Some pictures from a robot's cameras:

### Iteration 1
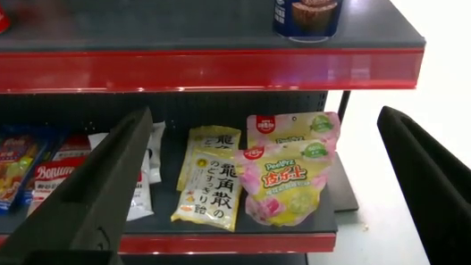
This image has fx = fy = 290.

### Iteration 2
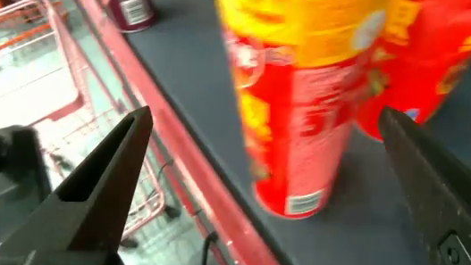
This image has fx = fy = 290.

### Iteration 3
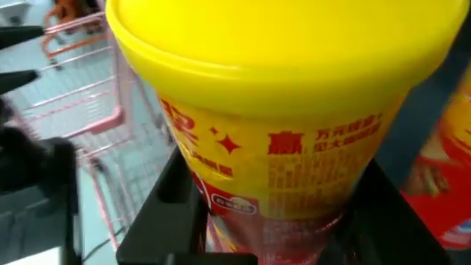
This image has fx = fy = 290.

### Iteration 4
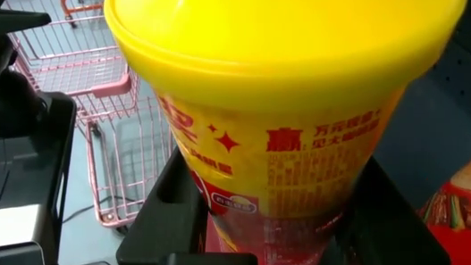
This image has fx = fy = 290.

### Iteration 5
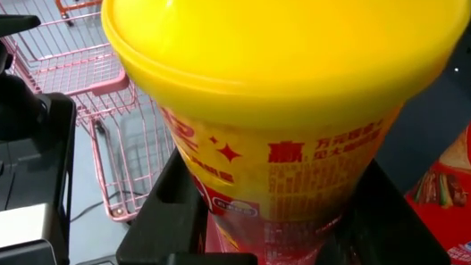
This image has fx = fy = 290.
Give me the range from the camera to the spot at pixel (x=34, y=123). Approx. 18.0 in.
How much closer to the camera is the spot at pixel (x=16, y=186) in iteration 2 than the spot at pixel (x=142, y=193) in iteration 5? 31.8 in.
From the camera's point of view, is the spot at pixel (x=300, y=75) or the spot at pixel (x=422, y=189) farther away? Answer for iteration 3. The spot at pixel (x=422, y=189).
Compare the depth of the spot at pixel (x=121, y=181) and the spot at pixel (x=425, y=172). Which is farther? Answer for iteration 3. The spot at pixel (x=121, y=181).
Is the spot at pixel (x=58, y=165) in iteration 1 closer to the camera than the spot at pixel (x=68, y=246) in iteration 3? No.
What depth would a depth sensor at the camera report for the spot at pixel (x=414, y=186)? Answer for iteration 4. Approx. 10.8 in.
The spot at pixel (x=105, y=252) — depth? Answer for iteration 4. Approx. 44.1 in.
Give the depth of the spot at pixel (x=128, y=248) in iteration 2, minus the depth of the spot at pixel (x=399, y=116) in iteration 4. 35.2 in.
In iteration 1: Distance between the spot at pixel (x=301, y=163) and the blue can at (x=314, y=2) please Approx. 12.7 in.
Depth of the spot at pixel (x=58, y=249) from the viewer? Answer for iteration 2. Approx. 2.6 in.
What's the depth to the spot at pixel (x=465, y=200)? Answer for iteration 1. Approx. 3.2 in.
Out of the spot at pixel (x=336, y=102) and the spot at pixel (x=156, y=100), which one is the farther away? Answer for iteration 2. The spot at pixel (x=156, y=100).
